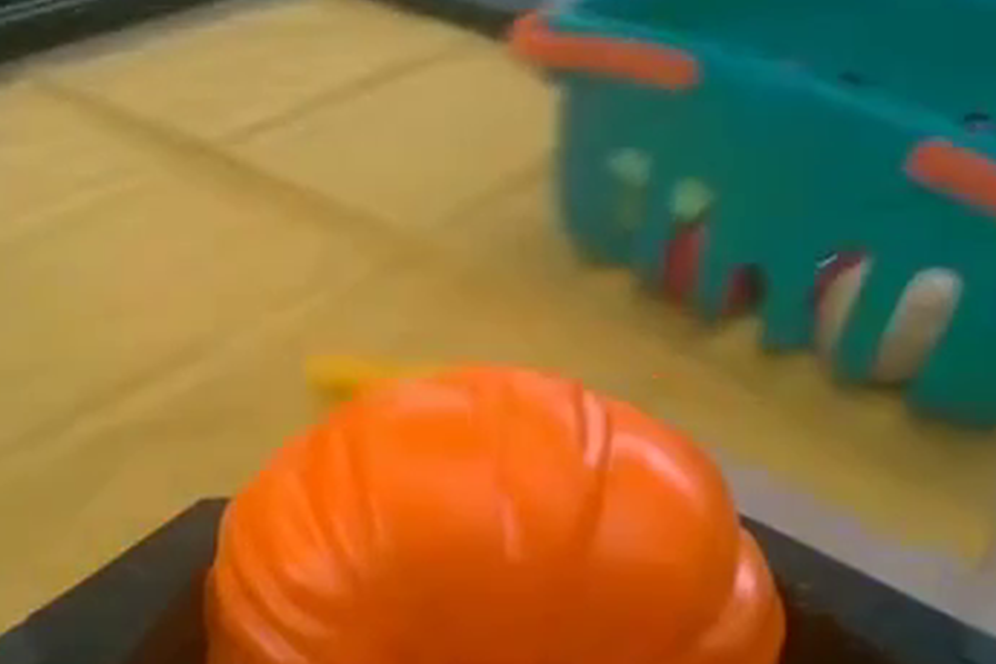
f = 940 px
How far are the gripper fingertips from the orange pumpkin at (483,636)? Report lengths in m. 0.033
